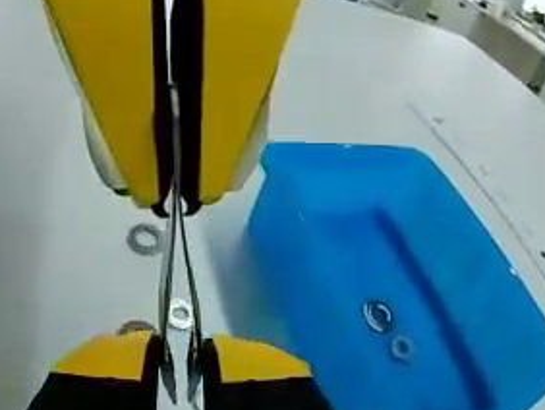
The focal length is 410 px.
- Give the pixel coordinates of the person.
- Person not visible.
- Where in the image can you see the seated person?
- No seated person visible.
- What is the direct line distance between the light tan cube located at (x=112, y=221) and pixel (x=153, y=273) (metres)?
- Not in this picture.
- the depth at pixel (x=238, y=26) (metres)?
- 0.064m.
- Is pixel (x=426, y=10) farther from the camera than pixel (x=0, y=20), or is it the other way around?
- Pixel (x=426, y=10).
